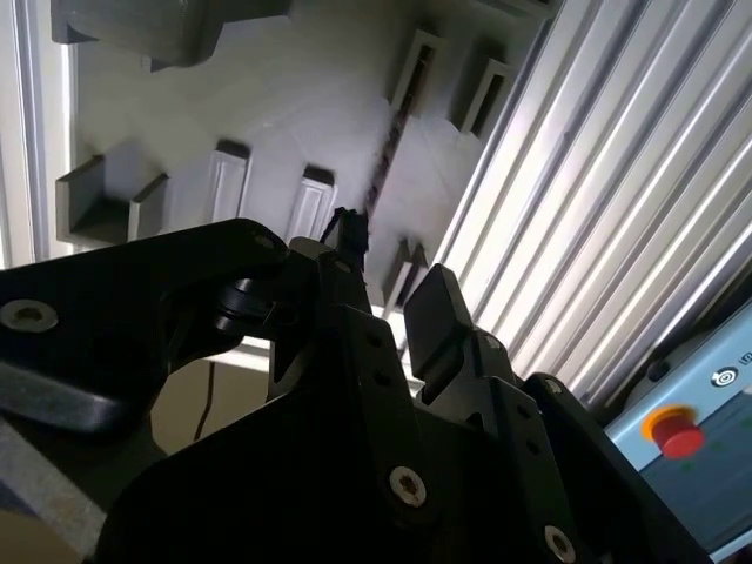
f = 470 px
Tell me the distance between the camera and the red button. 30.4 centimeters
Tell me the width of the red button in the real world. 2.6 centimeters
